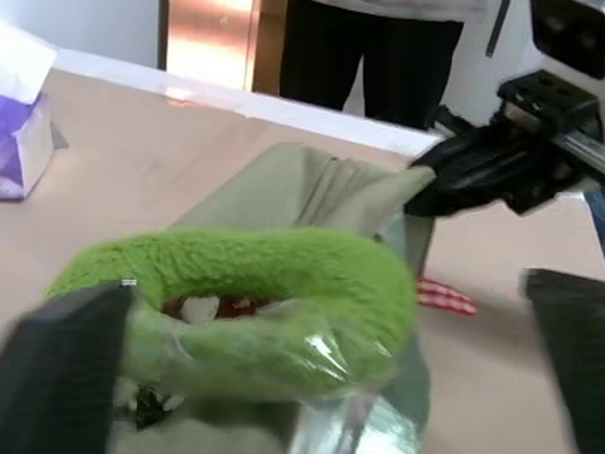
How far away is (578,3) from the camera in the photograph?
247 mm

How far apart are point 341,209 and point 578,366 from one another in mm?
140

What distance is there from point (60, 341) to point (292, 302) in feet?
0.222

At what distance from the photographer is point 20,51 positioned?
450 millimetres

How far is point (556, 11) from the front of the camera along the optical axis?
0.850 feet

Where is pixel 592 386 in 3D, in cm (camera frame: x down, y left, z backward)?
(2.2, -4.1, -8.2)

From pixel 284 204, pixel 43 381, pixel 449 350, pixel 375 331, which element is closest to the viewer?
pixel 43 381

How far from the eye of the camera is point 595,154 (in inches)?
10.21

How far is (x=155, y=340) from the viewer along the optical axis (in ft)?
0.392

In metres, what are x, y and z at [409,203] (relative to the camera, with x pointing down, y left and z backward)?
(-0.010, -0.045, -0.250)

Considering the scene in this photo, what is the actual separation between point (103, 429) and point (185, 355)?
0.131 ft

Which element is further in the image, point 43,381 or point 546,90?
point 546,90

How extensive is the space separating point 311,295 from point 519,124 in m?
0.180

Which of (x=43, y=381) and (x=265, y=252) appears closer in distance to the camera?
(x=43, y=381)

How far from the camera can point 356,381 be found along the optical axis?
12.3 cm

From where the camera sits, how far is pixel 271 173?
233mm

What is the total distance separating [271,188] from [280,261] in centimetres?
8.8

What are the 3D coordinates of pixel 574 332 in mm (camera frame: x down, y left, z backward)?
(16, -41, -88)

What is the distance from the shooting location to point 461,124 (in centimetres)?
29.4

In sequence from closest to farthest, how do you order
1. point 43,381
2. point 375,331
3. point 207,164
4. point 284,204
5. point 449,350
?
1. point 43,381
2. point 375,331
3. point 284,204
4. point 449,350
5. point 207,164

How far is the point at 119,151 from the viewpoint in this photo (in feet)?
1.829

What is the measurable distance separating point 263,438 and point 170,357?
0.098 ft
